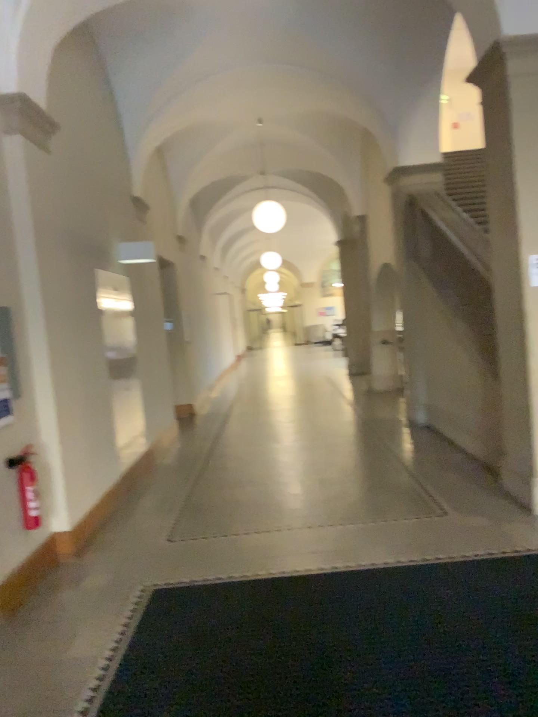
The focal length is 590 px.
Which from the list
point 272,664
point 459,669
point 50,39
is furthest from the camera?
point 50,39

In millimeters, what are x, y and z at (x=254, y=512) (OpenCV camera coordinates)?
(-102, 1295, 4727)

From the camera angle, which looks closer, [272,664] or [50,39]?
[272,664]

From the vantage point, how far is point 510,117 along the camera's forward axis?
4.11 meters

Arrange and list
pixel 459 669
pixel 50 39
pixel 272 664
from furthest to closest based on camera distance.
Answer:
1. pixel 50 39
2. pixel 272 664
3. pixel 459 669

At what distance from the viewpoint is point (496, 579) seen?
3.25m

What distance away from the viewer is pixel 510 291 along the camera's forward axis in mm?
4355

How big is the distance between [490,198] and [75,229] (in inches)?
130

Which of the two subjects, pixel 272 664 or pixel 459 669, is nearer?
pixel 459 669

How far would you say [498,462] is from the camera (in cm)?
494

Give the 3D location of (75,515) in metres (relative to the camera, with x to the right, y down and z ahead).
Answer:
(-1.45, 1.24, 4.46)

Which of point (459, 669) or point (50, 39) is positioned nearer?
point (459, 669)

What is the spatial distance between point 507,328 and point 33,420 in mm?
3484

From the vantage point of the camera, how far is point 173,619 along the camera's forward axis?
125 inches

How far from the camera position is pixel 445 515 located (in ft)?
14.0

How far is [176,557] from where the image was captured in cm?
402

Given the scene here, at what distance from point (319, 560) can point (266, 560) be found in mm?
347

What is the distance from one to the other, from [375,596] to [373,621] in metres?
0.26

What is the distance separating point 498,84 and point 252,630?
3896 mm

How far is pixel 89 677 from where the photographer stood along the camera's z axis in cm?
270

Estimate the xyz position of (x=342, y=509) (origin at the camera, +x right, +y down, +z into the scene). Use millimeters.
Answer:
(577, 1239, 4605)

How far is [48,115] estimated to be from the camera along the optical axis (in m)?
4.47

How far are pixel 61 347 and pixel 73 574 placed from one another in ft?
5.27
